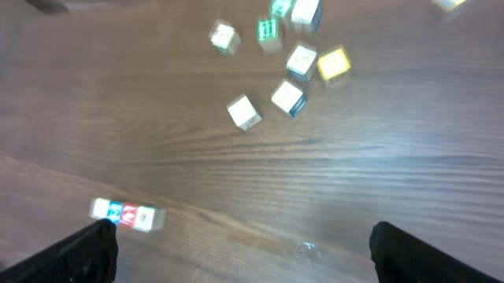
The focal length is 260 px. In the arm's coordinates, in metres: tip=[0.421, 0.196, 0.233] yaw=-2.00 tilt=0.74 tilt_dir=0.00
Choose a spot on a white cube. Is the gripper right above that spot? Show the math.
White cube: pixel (224, 38)
Where the gripper would land: (319, 210)
Error right in the picture ≈ -0.120 m
Error up in the picture ≈ 0.248 m
Picture right, in the arm's axes = (cos(yaw), sin(yaw)) = (cos(-2.00), sin(-2.00)) = (-0.416, -0.909)
Picture up, in the arm's axes = (-sin(yaw), cos(yaw)) = (0.909, -0.416)
Move = error right * picture right + error up * picture up = -0.120 * (-0.416, -0.909) + 0.248 * (0.909, -0.416) = (0.275, 0.006) m
New position = tip + move = (0.421, 0.196) + (0.275, 0.006) = (0.696, 0.202) m
Distance to move = sqrt(0.275^2 + 0.006^2) = 0.275 m
Lined up (within 0.02 m)? 0.275 >= 0.02, so no
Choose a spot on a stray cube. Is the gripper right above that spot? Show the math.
Stray cube: pixel (246, 116)
Where the gripper would land: (319, 210)
Error right in the picture ≈ -0.086 m
Error up in the picture ≈ 0.121 m
Picture right, in the arm's axes = (cos(yaw), sin(yaw)) = (cos(-2.00), sin(-2.00)) = (-0.416, -0.909)
Picture up, in the arm's axes = (-sin(yaw), cos(yaw)) = (0.909, -0.416)
Move = error right * picture right + error up * picture up = -0.086 * (-0.416, -0.909) + 0.121 * (0.909, -0.416) = (0.146, 0.028) m
New position = tip + move = (0.421, 0.196) + (0.146, 0.028) = (0.567, 0.224) m
Distance to move = sqrt(0.146^2 + 0.028^2) = 0.149 m
Lined up (within 0.02 m)? 0.149 >= 0.02, so no
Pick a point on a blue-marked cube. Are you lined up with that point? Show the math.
Blue-marked cube: pixel (302, 61)
Where the gripper would land: (319, 210)
Error right in the picture ≈ -0.007 m
Error up in the picture ≈ 0.184 m
Picture right, in the arm's axes = (cos(yaw), sin(yaw)) = (cos(-2.00), sin(-2.00)) = (-0.416, -0.909)
Picture up, in the arm's axes = (-sin(yaw), cos(yaw)) = (0.909, -0.416)
Move = error right * picture right + error up * picture up = -0.007 * (-0.416, -0.909) + 0.184 * (0.909, -0.416) = (0.170, -0.070) m
New position = tip + move = (0.421, 0.196) + (0.170, -0.070) = (0.591, 0.126) m
Distance to move = sqrt(0.170^2 + (-0.070)^2) = 0.184 m
Lined up (within 0.02 m)? 0.184 >= 0.02, so no
